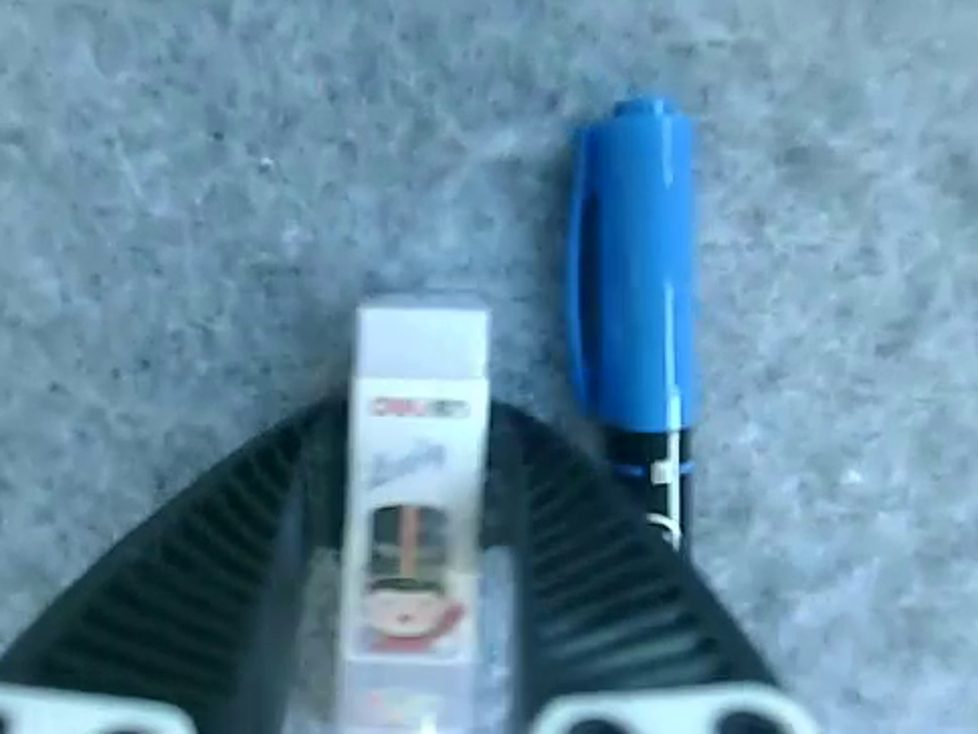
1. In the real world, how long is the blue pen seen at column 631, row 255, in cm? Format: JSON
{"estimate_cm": 4.8}
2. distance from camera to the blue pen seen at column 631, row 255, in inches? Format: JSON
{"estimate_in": 4.4}
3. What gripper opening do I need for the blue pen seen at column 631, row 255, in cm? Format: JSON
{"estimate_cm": 1.6}
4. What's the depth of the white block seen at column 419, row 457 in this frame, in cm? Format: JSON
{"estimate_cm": 10.6}
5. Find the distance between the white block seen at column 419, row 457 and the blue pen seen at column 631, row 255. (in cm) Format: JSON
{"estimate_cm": 3.5}
